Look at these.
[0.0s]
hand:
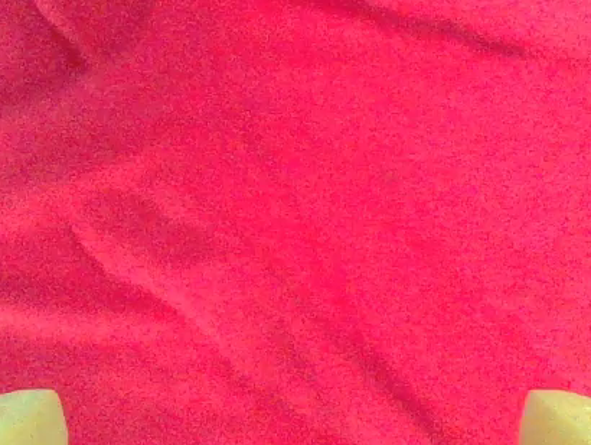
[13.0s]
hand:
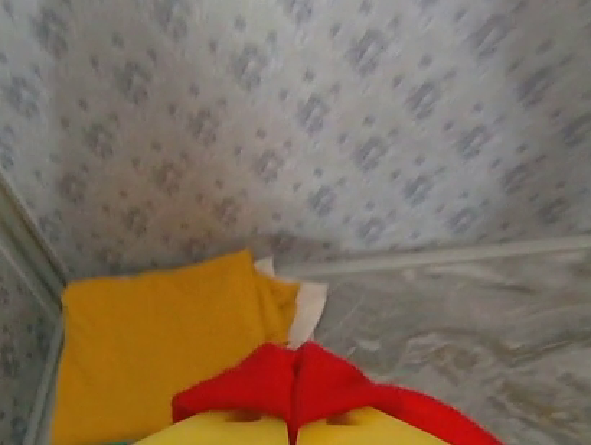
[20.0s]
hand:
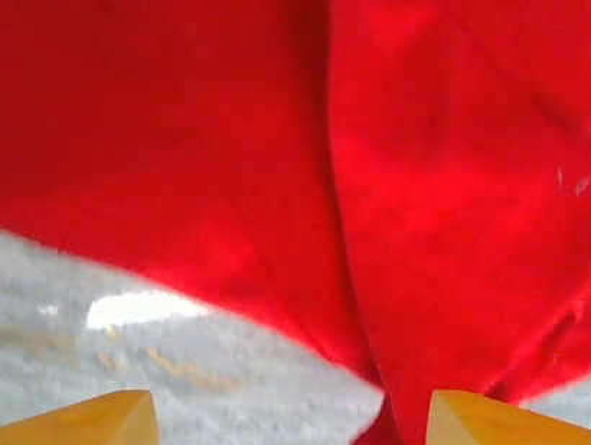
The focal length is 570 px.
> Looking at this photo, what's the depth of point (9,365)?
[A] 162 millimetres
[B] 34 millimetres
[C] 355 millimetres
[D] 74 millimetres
[A] 162 millimetres
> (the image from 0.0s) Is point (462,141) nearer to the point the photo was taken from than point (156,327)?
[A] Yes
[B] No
[B] No
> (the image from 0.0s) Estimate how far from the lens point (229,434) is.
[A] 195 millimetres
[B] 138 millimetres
[A] 195 millimetres
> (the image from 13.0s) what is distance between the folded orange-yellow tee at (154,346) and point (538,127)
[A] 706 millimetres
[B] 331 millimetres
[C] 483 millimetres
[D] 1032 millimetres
[C] 483 millimetres
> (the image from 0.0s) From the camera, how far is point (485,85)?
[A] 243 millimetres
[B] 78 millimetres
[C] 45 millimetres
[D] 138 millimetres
[A] 243 millimetres
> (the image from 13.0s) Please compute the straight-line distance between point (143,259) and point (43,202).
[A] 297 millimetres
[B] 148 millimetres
[B] 148 millimetres
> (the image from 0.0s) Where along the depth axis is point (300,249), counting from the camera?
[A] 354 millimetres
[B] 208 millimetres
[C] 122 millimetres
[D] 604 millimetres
[B] 208 millimetres
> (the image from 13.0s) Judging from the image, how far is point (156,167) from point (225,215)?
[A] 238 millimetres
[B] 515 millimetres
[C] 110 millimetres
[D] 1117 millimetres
[C] 110 millimetres
